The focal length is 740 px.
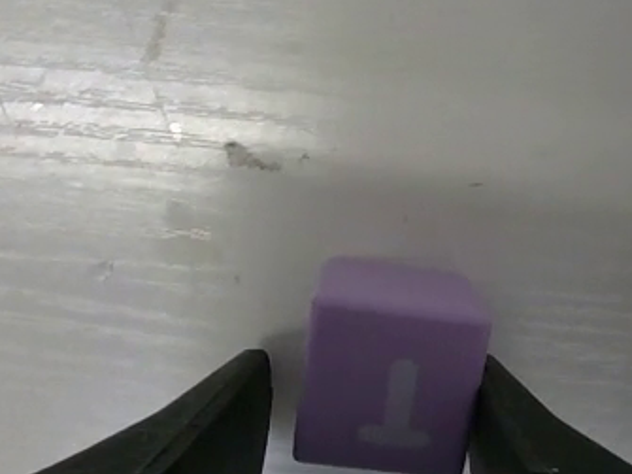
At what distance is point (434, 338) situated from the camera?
0.121 meters

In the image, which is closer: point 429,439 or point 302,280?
point 429,439

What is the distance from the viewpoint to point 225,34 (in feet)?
0.461

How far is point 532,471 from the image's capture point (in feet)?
0.267

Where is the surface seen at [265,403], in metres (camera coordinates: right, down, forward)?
(-0.010, 0.033, 0.146)

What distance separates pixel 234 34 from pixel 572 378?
0.313ft

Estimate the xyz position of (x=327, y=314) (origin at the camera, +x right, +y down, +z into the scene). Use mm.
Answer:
(2, 13, 121)

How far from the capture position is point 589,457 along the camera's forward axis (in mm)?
87

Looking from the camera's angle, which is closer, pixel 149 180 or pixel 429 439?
pixel 429 439

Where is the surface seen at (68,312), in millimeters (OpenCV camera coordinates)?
(-49, 15, 153)

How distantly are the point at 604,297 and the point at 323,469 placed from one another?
69 millimetres

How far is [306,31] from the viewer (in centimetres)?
13.9

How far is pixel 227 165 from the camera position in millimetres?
145

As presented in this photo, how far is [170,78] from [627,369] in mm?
108

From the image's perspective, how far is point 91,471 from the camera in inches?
3.46

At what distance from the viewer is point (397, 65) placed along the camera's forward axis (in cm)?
13.9

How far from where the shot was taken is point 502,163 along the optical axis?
14.1 centimetres

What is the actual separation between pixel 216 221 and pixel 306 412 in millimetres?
43

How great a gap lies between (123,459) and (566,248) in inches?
3.66

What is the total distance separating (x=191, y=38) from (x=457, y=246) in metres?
0.063
